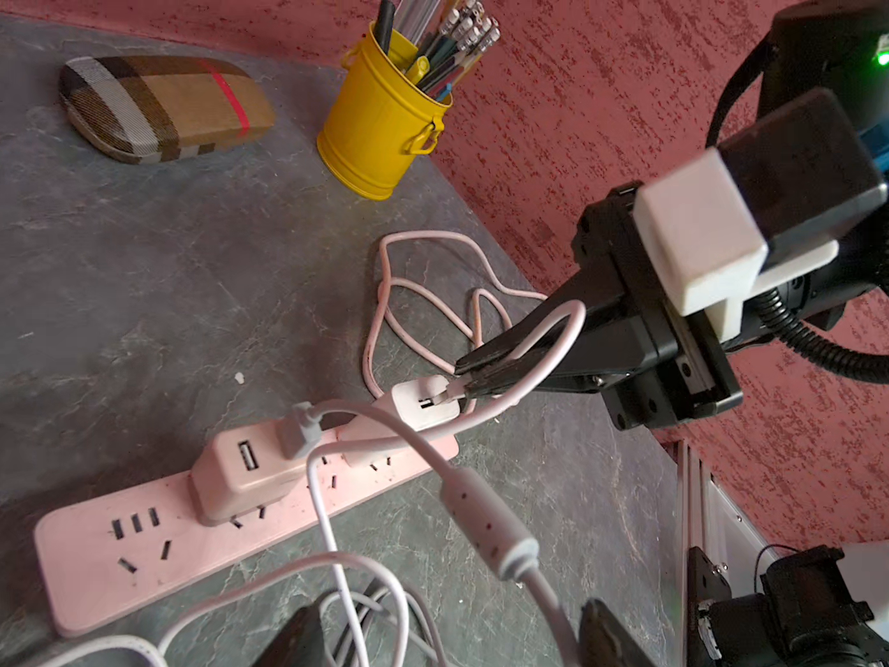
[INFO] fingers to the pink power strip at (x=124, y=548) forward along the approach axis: 63 mm.
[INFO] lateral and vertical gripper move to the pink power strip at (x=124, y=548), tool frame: Left: 131 mm, down: 47 mm.
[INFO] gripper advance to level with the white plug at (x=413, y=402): 138 mm.
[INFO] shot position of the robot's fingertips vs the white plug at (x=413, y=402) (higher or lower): Lower.
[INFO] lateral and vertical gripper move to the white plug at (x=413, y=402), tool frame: Left: 19 mm, down: 26 mm.
